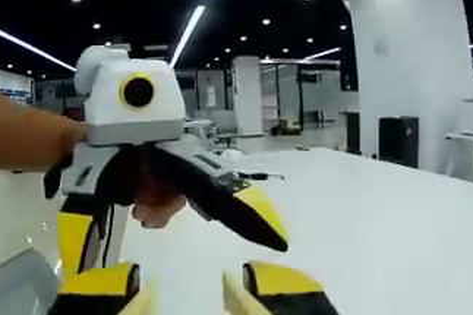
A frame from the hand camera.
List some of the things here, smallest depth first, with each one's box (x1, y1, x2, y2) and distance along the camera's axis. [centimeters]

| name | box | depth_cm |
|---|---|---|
| black speaker box | [379, 117, 419, 168] | 235.0 |
| white pillar | [233, 57, 264, 136] | 559.9 |

